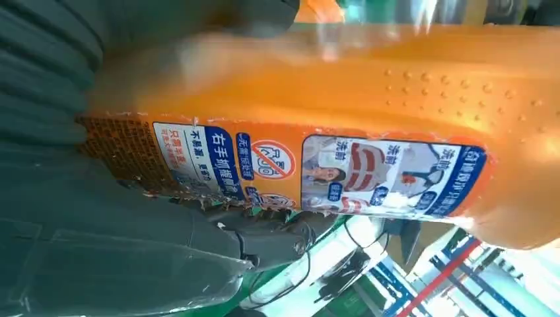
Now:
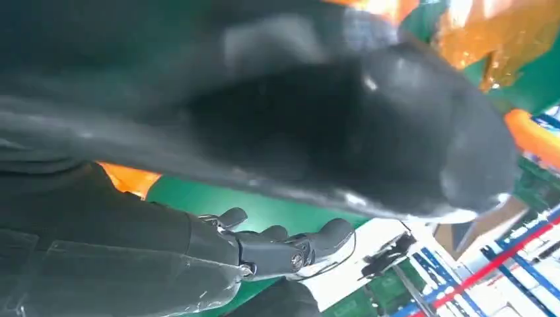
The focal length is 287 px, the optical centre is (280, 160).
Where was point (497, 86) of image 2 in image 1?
hidden
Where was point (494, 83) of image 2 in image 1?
hidden
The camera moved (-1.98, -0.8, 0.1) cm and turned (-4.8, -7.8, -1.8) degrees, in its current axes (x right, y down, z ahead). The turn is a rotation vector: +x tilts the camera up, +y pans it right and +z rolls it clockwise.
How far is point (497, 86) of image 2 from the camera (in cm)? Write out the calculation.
Match in image 1: hidden, so can't triangulate
Depth by eye ~ 46.5 cm
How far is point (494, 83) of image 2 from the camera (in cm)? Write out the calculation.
Match in image 1: hidden, so can't triangulate
Depth by eye ~ 45.6 cm
